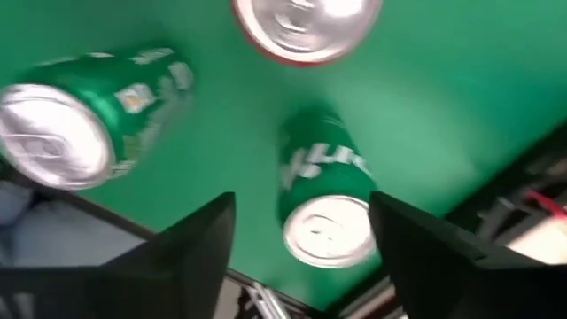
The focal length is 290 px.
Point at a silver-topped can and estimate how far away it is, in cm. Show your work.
Location: (306, 31)
Edge pixels: (246, 33), (366, 33)
Span in pixels = 366 − 246 = 120 px
Real span ≈ 4.8 cm
Distance = focal length × real span ÷ span in pixels = 290 × 4.8 ÷ 120 = 11.6 cm
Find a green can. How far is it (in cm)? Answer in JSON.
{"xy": [87, 106], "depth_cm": 13.2}
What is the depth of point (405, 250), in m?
0.082
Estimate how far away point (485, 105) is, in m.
0.254
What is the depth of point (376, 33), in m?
0.228
